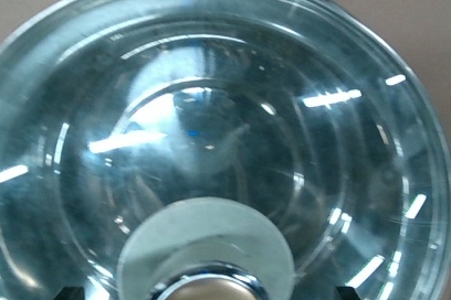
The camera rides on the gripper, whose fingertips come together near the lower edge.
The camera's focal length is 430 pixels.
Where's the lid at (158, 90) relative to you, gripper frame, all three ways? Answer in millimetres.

Left: 34 millimeters / up: 80 millimeters / forward: 84 millimeters.

